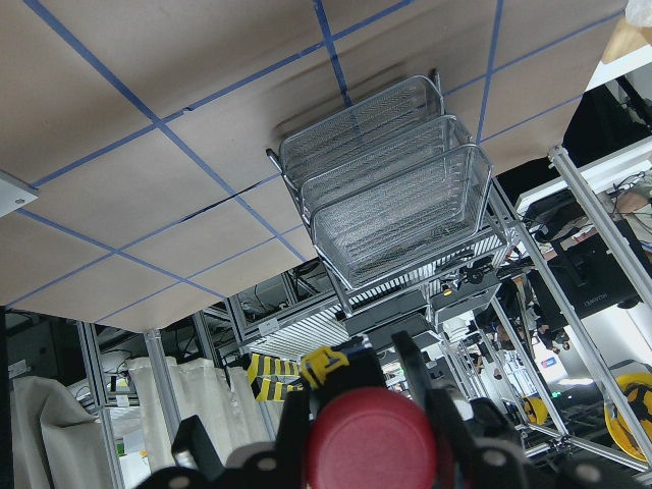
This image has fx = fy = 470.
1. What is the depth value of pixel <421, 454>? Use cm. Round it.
The depth of pixel <421, 454> is 13 centimeters.
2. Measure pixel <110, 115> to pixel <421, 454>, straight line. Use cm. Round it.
A straight line from pixel <110, 115> to pixel <421, 454> would be 56 centimeters long.
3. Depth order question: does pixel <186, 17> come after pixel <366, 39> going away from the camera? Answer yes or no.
no
